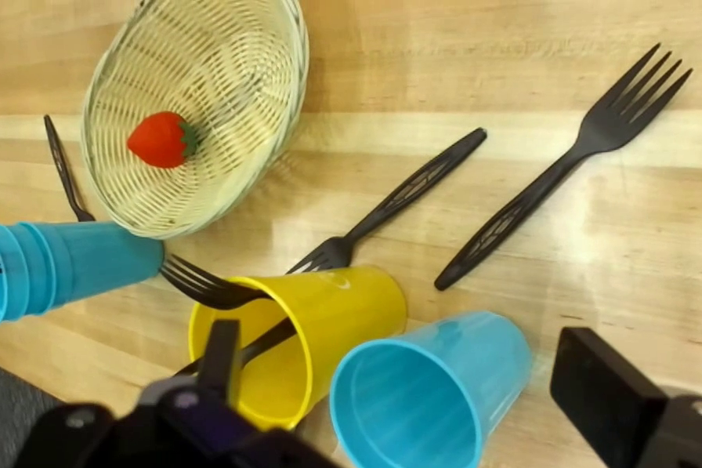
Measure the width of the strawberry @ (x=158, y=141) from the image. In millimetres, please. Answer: roughly 45 millimetres
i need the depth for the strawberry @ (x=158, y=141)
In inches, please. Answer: roughly 17.6 inches
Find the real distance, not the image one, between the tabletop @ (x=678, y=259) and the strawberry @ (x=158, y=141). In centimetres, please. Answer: roughly 35.1 centimetres
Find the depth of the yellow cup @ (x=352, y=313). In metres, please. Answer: roughly 0.324 metres
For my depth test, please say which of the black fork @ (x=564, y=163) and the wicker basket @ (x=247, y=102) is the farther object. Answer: the wicker basket
